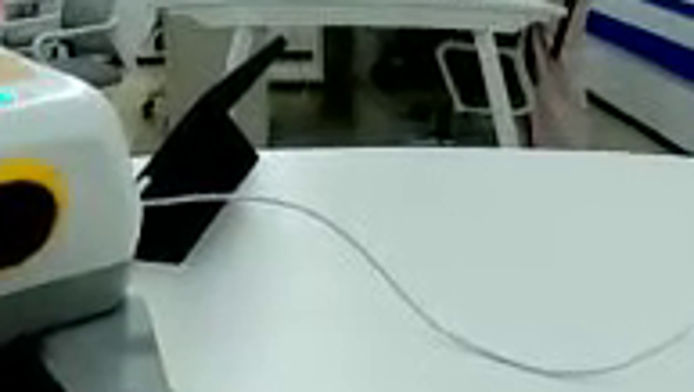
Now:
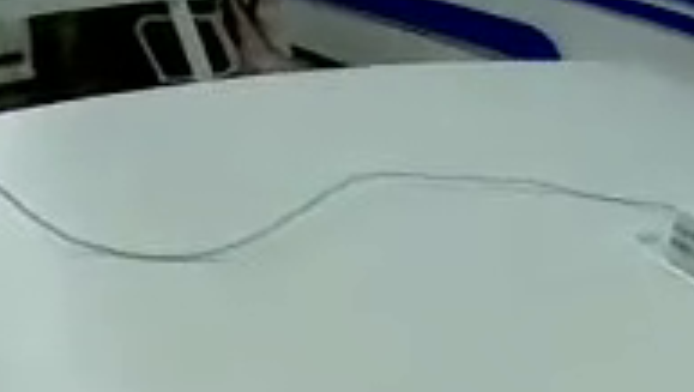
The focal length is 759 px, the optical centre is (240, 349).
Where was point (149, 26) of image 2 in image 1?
[451, 53]
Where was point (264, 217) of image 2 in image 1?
[624, 336]
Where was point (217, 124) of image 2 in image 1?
[562, 210]
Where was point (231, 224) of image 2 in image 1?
[594, 340]
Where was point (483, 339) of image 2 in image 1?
out of view
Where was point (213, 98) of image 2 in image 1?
[556, 173]
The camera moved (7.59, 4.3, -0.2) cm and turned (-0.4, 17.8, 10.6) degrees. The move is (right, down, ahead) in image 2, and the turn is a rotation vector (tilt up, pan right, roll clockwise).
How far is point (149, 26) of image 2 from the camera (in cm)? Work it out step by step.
In image 1: (451, 53)
Lens distortion: too large to triangulate
Depth ~ 228.2 cm
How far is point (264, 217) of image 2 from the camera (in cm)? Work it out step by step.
In image 1: (624, 336)
Lens distortion: too large to triangulate
Depth ~ 48.3 cm
